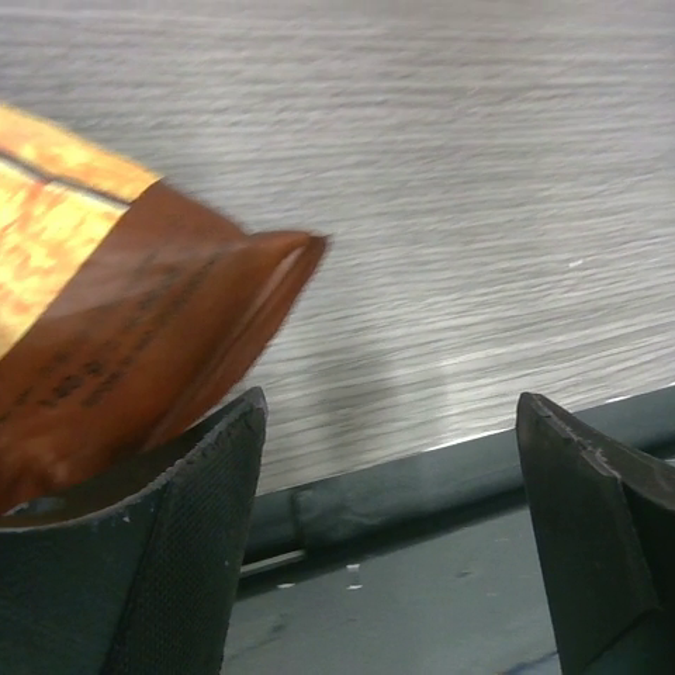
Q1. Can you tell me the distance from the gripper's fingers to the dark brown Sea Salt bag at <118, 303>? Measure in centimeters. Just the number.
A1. 7.4

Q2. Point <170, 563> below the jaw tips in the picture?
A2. yes

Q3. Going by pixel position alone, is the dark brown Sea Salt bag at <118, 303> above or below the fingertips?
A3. above

